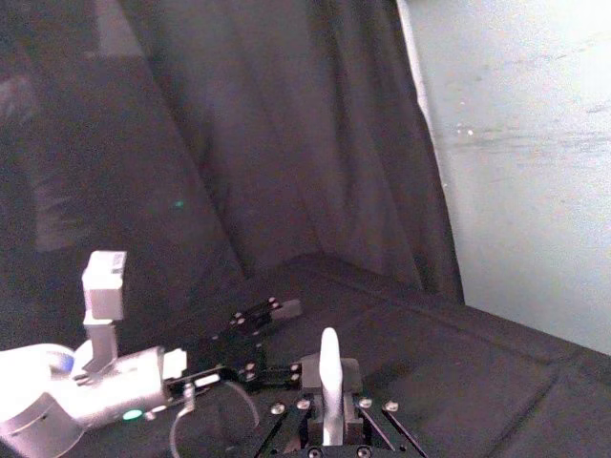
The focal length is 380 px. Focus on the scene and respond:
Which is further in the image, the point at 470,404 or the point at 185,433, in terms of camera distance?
the point at 185,433

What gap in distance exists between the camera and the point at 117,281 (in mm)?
280

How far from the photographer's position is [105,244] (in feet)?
2.394

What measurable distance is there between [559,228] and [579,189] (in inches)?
3.33

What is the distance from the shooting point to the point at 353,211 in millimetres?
880

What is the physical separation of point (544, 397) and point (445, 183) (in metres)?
0.571

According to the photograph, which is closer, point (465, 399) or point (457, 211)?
point (465, 399)

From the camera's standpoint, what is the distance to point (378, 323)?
55.2 centimetres

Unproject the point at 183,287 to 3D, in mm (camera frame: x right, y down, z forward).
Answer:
(-261, 125, 808)

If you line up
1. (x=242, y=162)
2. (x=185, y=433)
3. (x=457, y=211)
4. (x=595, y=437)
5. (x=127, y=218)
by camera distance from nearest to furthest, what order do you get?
(x=595, y=437) < (x=185, y=433) < (x=127, y=218) < (x=242, y=162) < (x=457, y=211)

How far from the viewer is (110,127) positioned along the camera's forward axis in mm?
688

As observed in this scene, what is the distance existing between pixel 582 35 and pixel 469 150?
267 mm

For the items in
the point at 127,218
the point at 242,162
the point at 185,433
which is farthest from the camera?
the point at 242,162

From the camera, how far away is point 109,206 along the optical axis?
71.7cm

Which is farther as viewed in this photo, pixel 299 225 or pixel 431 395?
pixel 299 225

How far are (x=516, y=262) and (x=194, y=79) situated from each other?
755 millimetres

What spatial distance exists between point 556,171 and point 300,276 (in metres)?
0.511

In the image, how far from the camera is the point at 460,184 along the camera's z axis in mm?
825

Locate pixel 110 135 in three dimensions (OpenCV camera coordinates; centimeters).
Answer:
(-36.0, -17.4, 69.1)

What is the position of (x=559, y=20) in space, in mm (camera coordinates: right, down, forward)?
(379, -312, 554)

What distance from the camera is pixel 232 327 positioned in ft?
1.330

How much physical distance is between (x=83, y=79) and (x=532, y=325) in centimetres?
101.6

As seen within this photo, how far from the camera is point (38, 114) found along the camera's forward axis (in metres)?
0.644
